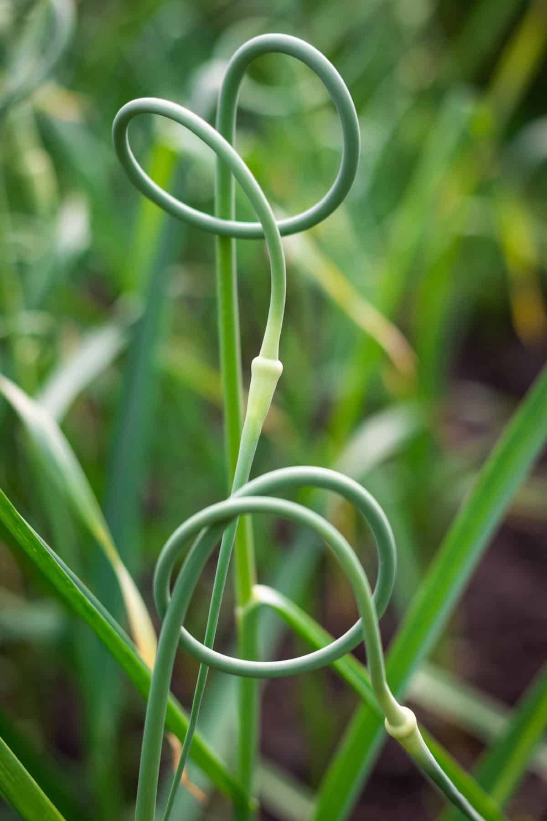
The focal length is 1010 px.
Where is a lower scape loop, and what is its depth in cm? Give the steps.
Pixel: (298, 515)
Endpoints: (154, 595), (390, 531)
Span in the image = sqrt((390 - 154)**2 + (595 - 531)**2) = 245 px
Physical span ~ 7.3 cm
Depth = focal length * physical span / span in the image = 1010 * 7.3 / 245 = 30.1 cm
